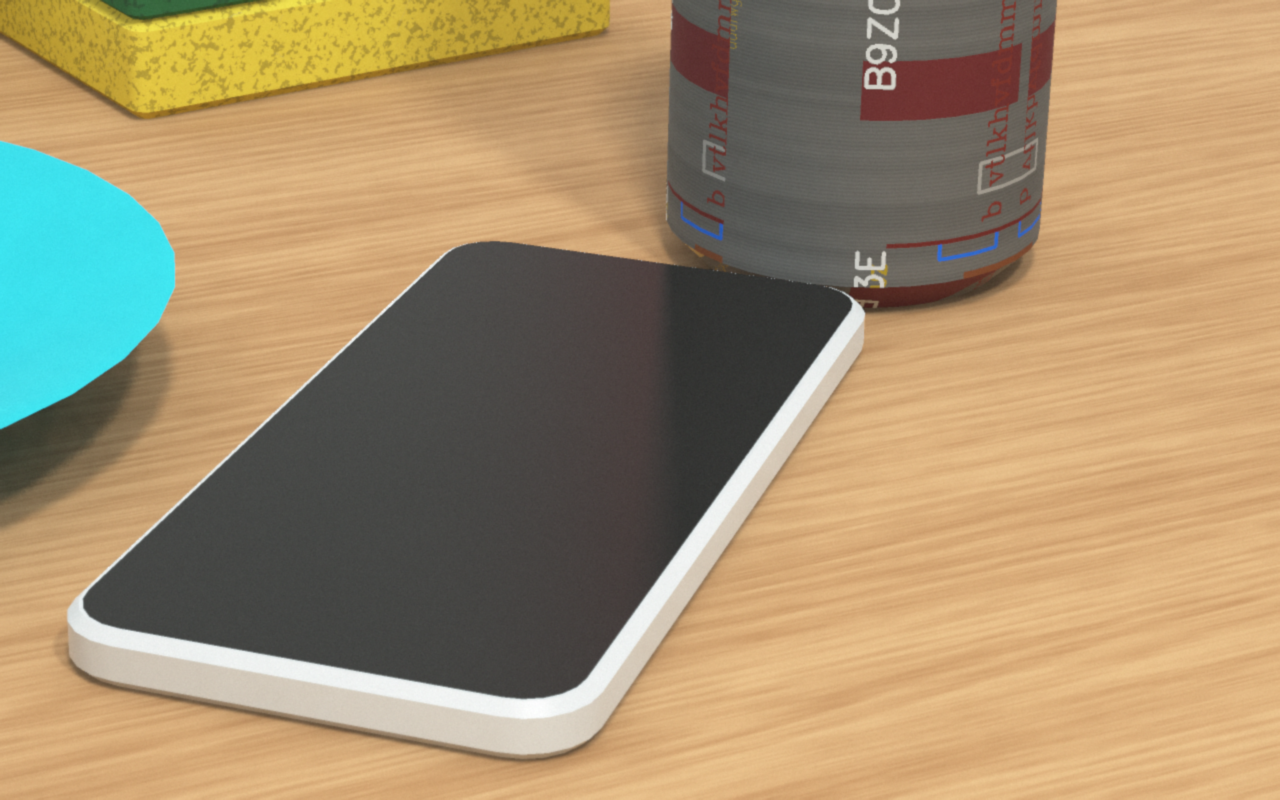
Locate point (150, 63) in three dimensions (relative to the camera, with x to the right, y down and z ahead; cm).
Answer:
(-9.1, -6.2, 61.2)

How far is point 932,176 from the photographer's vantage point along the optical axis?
1.727ft

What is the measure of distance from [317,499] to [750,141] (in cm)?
11.4

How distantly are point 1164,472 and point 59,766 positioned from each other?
17.3cm

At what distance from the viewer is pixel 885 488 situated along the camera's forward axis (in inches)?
18.77

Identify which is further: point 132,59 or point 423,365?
point 132,59

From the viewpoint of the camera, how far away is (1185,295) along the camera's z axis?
54.8cm

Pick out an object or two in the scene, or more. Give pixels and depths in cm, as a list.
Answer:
- phone [479, 502]: 45.0 cm

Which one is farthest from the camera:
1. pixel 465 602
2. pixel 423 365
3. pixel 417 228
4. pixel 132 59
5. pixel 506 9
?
pixel 506 9

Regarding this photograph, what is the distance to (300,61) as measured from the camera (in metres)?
0.631

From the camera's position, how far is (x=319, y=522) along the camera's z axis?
444 mm

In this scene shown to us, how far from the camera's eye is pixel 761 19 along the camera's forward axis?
520 mm

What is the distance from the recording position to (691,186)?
21.37 inches

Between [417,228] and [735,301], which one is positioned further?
[417,228]

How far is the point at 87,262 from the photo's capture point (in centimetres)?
50.9

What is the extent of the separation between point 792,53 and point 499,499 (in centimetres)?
10.5

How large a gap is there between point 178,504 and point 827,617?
89 mm

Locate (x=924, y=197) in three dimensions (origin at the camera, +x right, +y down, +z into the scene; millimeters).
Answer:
(45, -32, 527)
